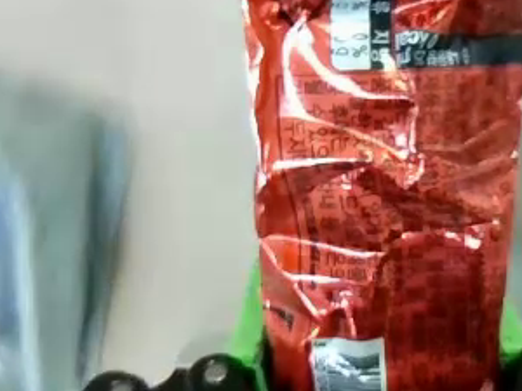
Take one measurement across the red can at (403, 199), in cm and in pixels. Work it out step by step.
True size: about 4.3 cm
Opposite edges: (256, 199), (514, 199)
Size in the image = 514 - 256 = 258 px
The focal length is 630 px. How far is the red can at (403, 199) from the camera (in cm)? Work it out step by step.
Depth = focal length * true size / size in the image = 630 * 4.3 / 258 = 10.5 cm
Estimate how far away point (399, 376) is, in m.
0.11
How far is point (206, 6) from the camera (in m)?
0.33
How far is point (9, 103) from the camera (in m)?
0.30
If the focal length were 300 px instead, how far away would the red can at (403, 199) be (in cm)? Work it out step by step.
Depth = focal length * true size / size in the image = 300 * 4.3 / 258 = 5.0 cm
